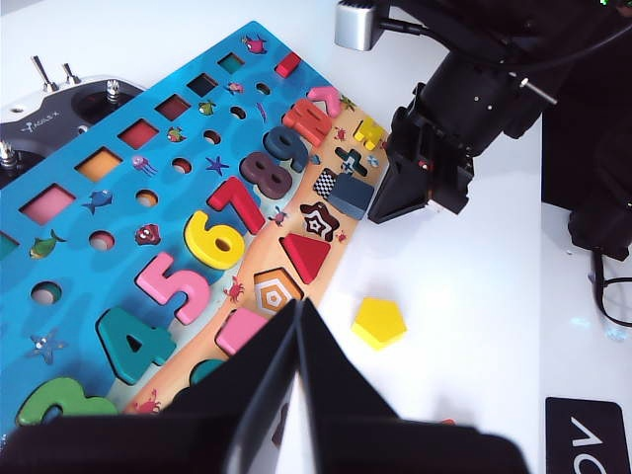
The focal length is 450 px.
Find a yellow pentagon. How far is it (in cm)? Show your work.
Position in the image: (378, 323)
Edge pixels: (360, 305), (399, 338)
Span in the image = sqrt((399 - 360)^2 + (338 - 305)^2) = 51 px
Real span: about 3.4 cm
Depth = focal length * real span / span in the image = 450 * 3.4 / 51 = 30.0 cm
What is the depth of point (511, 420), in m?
0.295
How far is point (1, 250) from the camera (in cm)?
22.7
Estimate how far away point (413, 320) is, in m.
0.326
